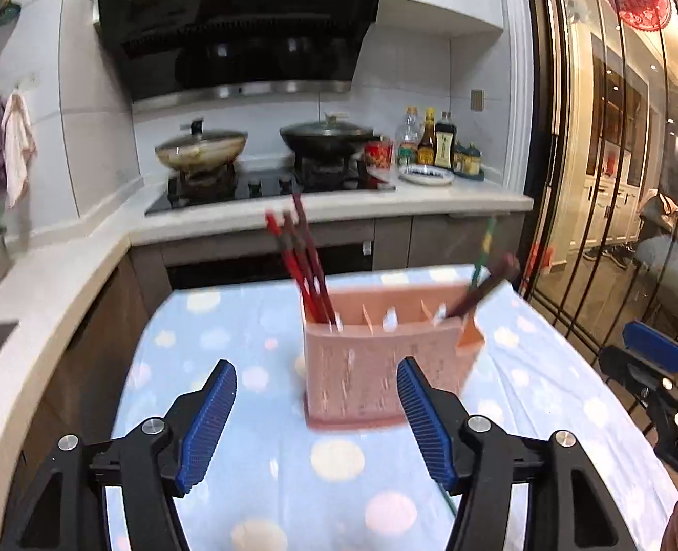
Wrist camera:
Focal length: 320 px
Prompt: is the surface at (371, 87) more distant from the lens than the surface at (272, 244)
A. No B. Yes
Response: B

Prompt: How far from the camera would you say the surface at (214, 270) is?
A. 81.6 centimetres B. 56.0 centimetres
Response: A

Prompt: Nearer to camera: the surface at (390, 496), or the surface at (357, 128)?
A. the surface at (357, 128) B. the surface at (390, 496)
Response: B

